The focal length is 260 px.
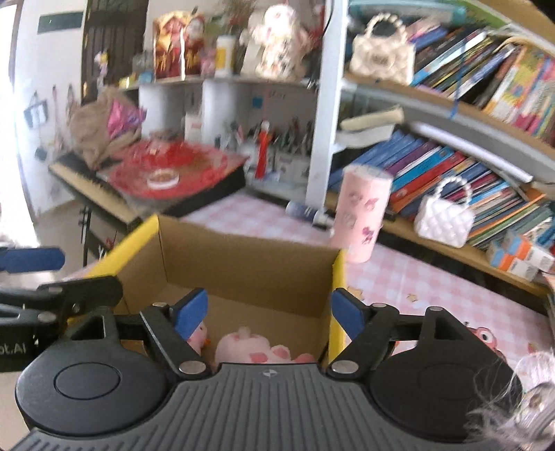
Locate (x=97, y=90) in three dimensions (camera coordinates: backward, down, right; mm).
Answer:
(-1517, -1122, -1360)

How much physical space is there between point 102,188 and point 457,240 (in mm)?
908

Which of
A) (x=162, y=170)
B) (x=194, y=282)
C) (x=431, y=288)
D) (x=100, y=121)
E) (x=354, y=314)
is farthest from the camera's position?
(x=100, y=121)

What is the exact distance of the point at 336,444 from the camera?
3.3 cm

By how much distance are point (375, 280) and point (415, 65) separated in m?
0.435

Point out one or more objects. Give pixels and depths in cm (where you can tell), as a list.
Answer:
- duck (198, 338)
- pink plush toy (256, 349): 22.0 cm

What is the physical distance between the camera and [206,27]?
66.2 centimetres

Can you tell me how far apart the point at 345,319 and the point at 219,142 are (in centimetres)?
80.0

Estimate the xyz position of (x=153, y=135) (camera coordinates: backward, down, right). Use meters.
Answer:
(-0.923, -0.381, -0.460)

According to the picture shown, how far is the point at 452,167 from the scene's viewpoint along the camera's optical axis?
44.5 cm

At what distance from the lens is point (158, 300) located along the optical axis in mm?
338

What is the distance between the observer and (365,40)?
14.67 inches

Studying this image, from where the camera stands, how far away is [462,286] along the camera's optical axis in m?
0.407

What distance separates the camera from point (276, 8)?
0.395 metres

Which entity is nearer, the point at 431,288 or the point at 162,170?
the point at 431,288

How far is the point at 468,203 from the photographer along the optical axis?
42.0 cm

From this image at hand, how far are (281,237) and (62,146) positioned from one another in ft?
7.831

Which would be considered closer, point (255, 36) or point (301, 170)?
point (255, 36)
